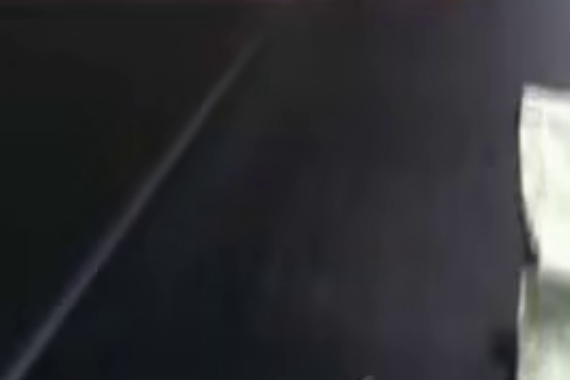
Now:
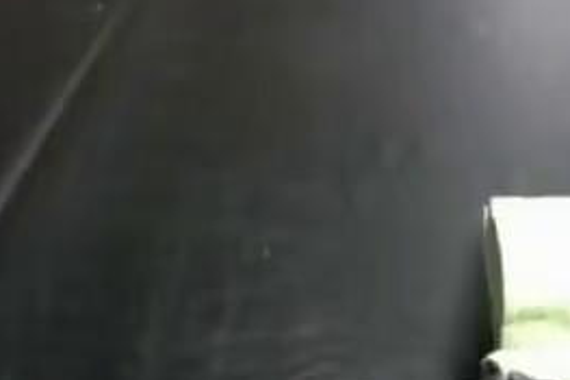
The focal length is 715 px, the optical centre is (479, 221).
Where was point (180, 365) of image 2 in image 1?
[292, 307]
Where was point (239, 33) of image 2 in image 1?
[353, 63]
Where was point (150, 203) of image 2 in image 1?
[275, 188]
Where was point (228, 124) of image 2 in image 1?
[340, 133]
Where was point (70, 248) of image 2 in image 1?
[211, 217]
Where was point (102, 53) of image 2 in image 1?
[242, 72]
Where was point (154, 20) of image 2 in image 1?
[285, 49]
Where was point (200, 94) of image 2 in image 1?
[319, 109]
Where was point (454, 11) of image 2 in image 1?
[536, 54]
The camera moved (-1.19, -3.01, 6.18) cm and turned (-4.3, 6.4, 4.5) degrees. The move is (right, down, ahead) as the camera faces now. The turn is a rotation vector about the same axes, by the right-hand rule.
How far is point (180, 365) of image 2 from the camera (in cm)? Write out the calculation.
Same point in image 1: (292, 307)
Lens distortion: small
Without the rotation = (292, 307) rotated by (4.3, -6.4, -4.5) degrees = (211, 273)
Shift in y = 273 - 365 = -92 px
Pixels from centre = 273 - 221 = 52 px
Depth = (focal length * move down - pixels from centre * move ahead) / shift = (715 * (-3.01) - 52 * 6.18) / (-92) = (-2152.15 - 321.36) / (-92) = -2473.51 / (-92) = 26.9 cm
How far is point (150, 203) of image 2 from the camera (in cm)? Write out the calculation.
Same point in image 1: (275, 188)
Lens distortion: small
Without the rotation = (275, 188) rotated by (4.3, -6.4, -4.5) degrees = (180, 152)
Shift in y = 152 - 203 = -51 px
Pixels from centre = 152 - 221 = -69 px
Depth = (focal length * move down - pixels from centre * move ahead) / shift = (715 * (-3.01) - (-69) * 6.18) / (-51) = (-2152.15 - (-426.42)) / (-51) = -1725.73 / (-51) = 33.8 cm
